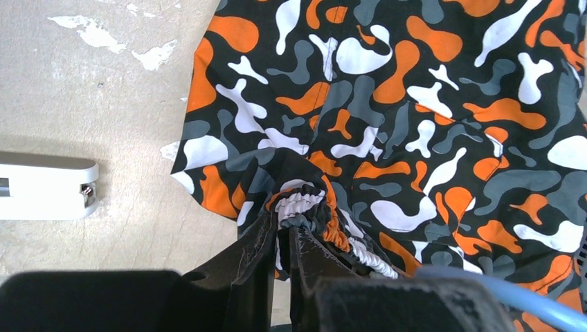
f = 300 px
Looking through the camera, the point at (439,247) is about 28.3cm away.
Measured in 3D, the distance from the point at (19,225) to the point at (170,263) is 10.8cm.
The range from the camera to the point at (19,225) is 21.2cm.
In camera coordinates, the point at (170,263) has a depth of 25.4cm.
